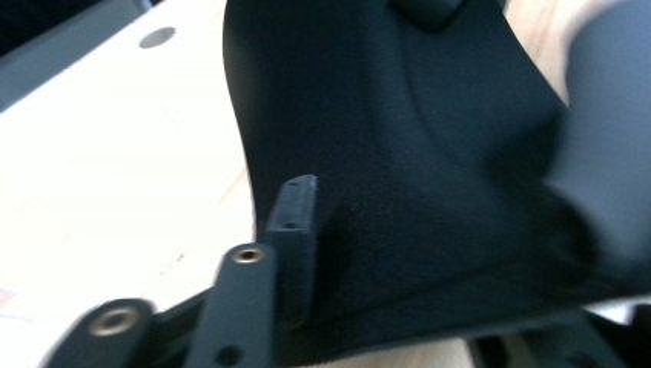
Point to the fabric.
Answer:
[399,177]

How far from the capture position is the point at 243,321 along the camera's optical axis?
5.5 cm

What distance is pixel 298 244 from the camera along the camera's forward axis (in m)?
0.083

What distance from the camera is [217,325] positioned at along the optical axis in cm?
5.4

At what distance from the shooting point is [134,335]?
0.174 ft

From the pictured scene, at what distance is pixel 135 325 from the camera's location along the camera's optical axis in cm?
5.5

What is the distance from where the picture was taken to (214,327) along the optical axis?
0.054 metres

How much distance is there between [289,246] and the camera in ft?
0.269

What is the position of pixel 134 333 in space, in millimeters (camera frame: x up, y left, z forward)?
(-24, 31, 53)

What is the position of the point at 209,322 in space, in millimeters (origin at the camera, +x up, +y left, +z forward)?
(-23, 19, 55)

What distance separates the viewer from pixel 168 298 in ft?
0.666
